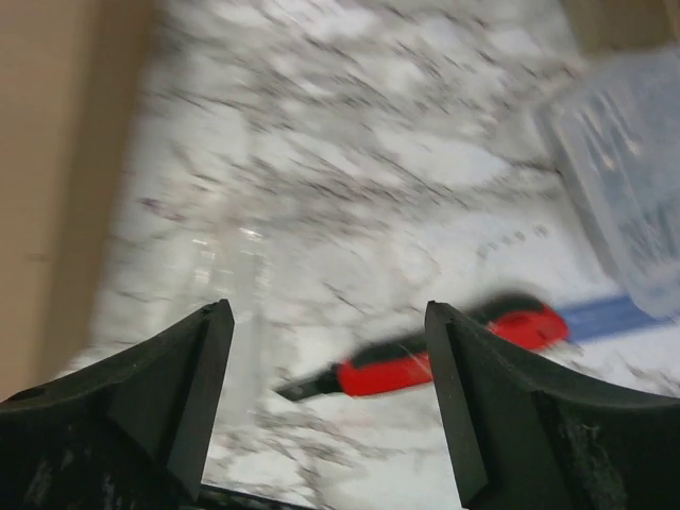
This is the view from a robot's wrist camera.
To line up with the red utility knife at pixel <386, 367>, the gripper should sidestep right.
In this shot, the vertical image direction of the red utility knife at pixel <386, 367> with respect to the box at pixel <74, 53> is down.
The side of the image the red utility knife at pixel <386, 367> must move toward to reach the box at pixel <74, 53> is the left.
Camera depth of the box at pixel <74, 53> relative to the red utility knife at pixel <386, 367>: closer.
